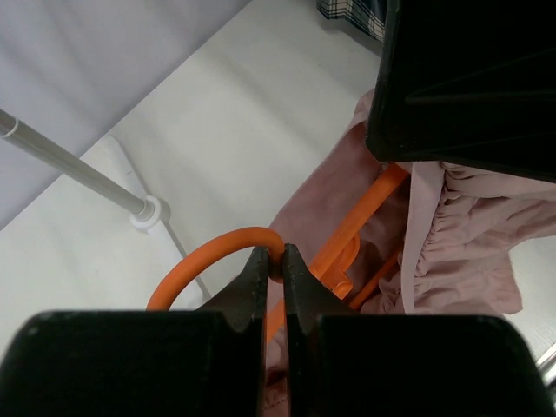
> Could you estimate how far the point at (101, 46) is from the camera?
Looks like 53.6 centimetres.
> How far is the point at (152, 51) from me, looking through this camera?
Around 59.4 centimetres.
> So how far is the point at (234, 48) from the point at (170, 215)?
32.8 centimetres or so.
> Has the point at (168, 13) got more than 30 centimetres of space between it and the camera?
Yes
